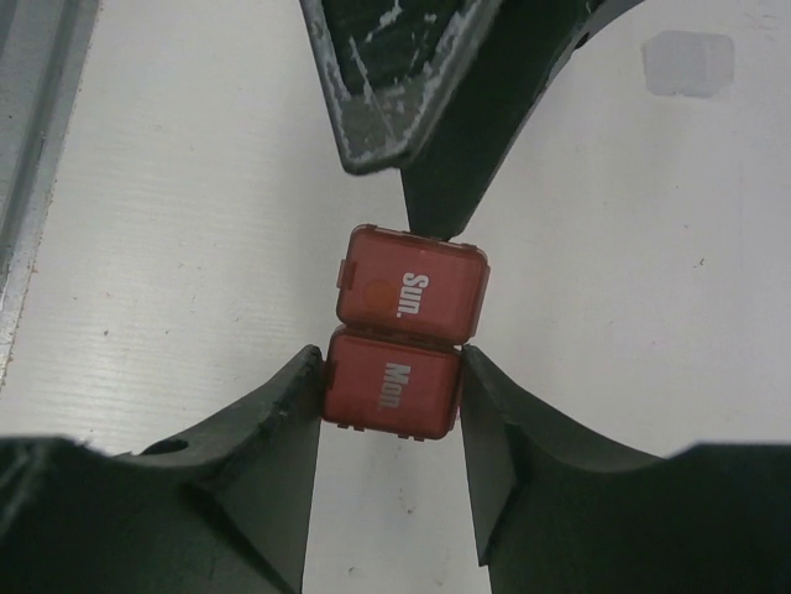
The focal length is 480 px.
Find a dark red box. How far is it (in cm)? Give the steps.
Location: (408, 285)
Edges: (340, 271), (482, 300)
Apparent size = sqrt((482 - 340)^2 + (300 - 271)^2) = 145 px
Actual size ≈ 4.2 cm
Distance = focal length * actual size / apparent size = 480 * 4.2 / 145 = 13.9 cm
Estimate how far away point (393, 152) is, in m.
0.081
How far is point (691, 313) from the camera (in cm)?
33.3
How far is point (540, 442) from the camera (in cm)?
7.7
